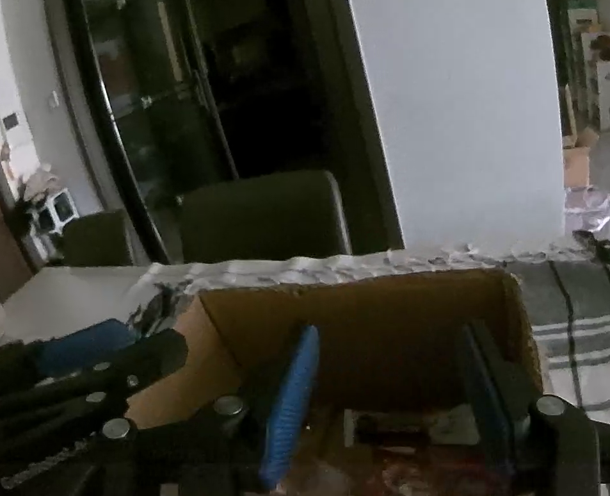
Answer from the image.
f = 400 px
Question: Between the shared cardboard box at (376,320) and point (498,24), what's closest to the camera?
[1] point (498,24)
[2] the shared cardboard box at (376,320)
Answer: 2

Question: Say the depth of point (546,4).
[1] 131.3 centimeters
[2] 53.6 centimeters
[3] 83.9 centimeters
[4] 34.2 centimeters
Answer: 3

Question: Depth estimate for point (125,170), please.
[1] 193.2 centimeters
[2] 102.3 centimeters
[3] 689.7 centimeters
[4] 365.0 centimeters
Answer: 1

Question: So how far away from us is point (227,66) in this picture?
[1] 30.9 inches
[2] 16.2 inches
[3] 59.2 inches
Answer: 3

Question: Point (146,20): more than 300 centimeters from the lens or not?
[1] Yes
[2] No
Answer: 2

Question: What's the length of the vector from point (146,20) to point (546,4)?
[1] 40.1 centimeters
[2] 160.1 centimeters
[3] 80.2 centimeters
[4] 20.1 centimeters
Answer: 2

